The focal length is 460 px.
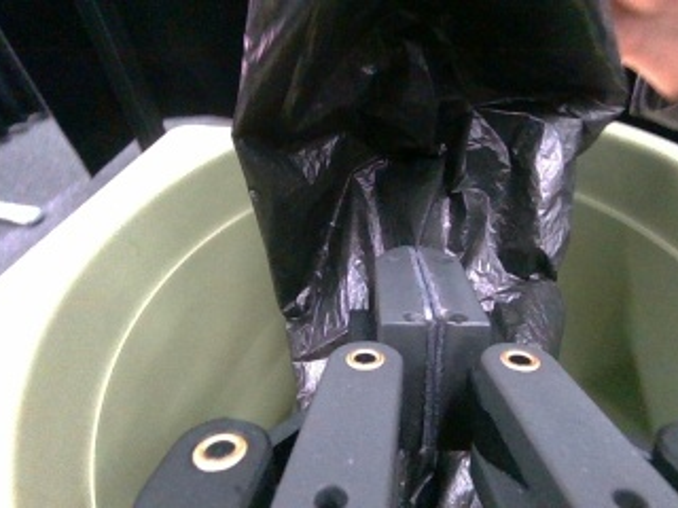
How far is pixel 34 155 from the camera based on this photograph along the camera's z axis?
208.9 cm

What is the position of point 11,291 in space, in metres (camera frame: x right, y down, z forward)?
(-0.300, 0.034, 0.443)

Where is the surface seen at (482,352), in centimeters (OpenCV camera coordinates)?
(2.4, 1.7, 7.7)

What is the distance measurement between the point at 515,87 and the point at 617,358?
13.5 centimetres

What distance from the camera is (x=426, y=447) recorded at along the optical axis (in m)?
0.08

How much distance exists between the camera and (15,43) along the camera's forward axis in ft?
4.03

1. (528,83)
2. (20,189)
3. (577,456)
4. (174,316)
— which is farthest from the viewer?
(20,189)

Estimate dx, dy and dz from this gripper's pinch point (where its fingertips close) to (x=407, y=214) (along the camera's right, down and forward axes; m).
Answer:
(0.000, -0.018, 0.007)

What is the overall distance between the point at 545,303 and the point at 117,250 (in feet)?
0.43

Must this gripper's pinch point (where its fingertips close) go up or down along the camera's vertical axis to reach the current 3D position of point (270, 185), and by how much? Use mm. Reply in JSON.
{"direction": "up", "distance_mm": 24}

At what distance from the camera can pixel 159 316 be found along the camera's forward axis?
6.84 inches

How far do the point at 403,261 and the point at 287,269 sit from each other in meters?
0.04

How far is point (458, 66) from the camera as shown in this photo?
0.361ft

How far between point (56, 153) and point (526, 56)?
239.4cm

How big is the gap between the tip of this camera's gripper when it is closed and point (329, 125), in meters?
0.04

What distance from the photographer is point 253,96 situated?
0.10m

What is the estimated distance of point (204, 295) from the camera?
19.2 cm

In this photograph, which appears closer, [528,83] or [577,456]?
[577,456]

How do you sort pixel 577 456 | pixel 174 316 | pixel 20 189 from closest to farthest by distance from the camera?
pixel 577 456
pixel 174 316
pixel 20 189

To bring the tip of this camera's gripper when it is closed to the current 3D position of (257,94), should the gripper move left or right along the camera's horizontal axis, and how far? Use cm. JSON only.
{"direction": "left", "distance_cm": 3.5}

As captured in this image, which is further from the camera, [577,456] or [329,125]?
[329,125]

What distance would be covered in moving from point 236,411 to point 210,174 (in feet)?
0.34

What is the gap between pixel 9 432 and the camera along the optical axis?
10.8cm

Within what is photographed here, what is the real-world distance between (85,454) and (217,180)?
10.3 centimetres

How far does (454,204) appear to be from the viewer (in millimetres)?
120

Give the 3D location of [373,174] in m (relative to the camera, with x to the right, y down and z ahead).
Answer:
(0.010, -0.022, 0.127)

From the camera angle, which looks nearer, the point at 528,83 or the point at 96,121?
the point at 528,83
